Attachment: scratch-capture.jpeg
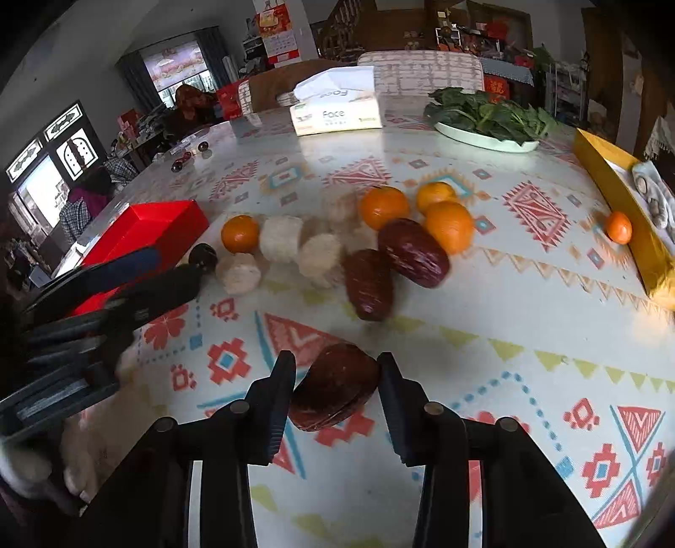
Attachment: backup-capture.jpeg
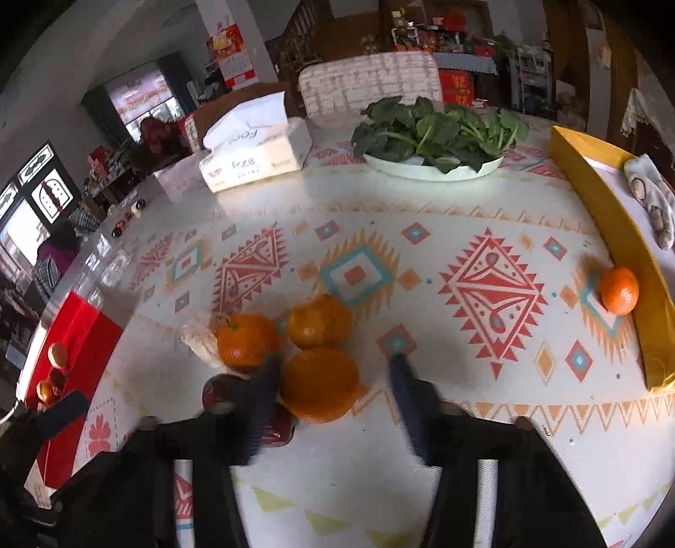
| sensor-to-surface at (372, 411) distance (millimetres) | 115 |
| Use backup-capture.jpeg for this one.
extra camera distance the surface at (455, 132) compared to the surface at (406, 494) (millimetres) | 84 |
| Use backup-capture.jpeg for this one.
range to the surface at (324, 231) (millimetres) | 206 |
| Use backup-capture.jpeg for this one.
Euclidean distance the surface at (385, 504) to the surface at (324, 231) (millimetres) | 190 |
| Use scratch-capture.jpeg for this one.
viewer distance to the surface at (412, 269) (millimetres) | 140 |
